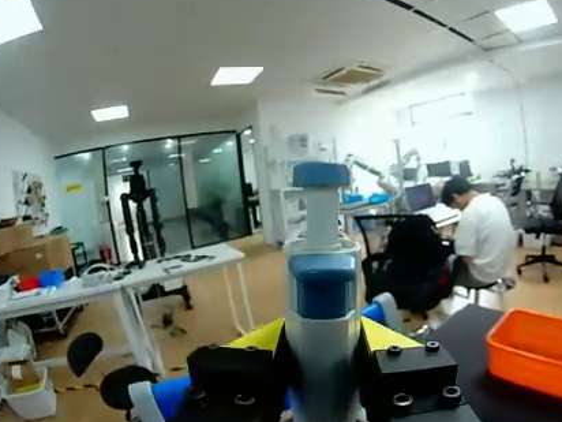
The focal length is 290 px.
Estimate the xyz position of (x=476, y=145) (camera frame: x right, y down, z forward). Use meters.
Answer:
(3.645, -1.267, 4.465)

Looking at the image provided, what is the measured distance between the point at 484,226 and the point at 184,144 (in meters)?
5.397

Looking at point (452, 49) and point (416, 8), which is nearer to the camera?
point (416, 8)

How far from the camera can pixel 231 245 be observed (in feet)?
18.112

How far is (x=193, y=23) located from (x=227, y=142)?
383.0 centimetres

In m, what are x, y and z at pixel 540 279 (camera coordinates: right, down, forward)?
(2.367, 0.647, 1.819)

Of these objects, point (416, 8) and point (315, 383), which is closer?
point (315, 383)

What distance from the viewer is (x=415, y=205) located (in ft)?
7.029

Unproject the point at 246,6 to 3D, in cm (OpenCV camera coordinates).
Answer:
(-34.5, -166.1, 193.1)

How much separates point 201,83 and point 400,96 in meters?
3.596

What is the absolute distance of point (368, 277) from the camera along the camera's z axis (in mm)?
1559

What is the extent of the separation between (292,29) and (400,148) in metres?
1.724

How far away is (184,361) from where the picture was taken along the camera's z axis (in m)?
1.880

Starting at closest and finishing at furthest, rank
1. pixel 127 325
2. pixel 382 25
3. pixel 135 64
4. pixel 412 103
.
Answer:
1. pixel 127 325
2. pixel 382 25
3. pixel 135 64
4. pixel 412 103

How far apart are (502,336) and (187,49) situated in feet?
10.545

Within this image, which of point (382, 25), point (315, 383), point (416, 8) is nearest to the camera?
point (315, 383)

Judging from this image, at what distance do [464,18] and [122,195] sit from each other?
3935 mm

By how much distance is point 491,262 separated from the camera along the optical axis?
54.31 inches

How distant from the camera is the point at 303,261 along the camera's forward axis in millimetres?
82

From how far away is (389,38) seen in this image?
8.749ft

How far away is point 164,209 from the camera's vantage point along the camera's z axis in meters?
5.449

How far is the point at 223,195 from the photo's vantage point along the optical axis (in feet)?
19.445

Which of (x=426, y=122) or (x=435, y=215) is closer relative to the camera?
(x=435, y=215)
